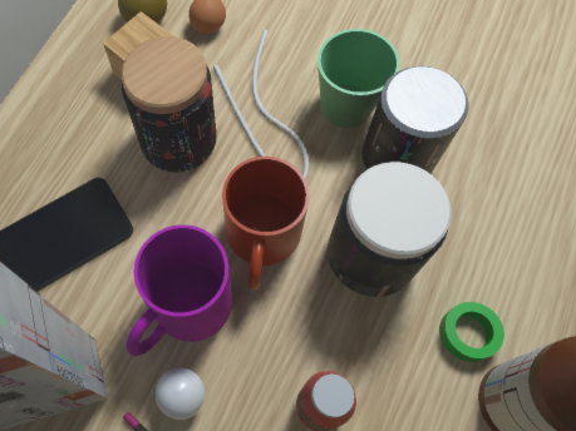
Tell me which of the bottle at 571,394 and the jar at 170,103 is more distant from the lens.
jar

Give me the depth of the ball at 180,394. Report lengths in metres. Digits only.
0.503

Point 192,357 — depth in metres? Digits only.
0.557

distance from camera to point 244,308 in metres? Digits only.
0.577

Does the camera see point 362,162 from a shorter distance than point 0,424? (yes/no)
no

